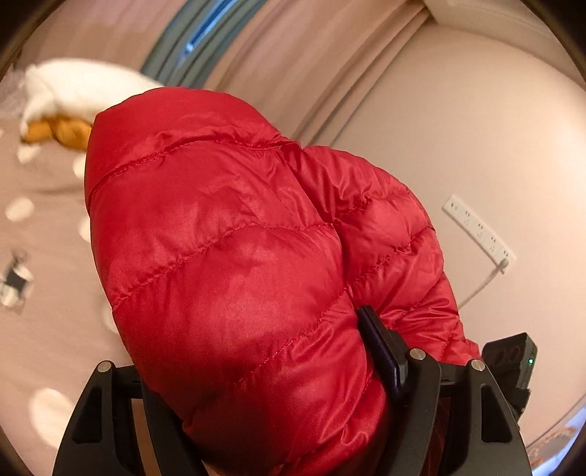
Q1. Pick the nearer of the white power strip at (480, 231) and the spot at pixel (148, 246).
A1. spot at pixel (148, 246)

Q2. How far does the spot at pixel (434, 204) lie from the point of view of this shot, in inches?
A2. 35.4

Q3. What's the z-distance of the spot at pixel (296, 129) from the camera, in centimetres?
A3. 123.1

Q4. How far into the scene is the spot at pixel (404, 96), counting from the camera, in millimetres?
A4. 1030

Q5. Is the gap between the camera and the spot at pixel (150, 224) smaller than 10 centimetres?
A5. Yes.

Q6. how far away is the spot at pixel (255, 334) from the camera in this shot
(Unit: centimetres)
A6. 6.0

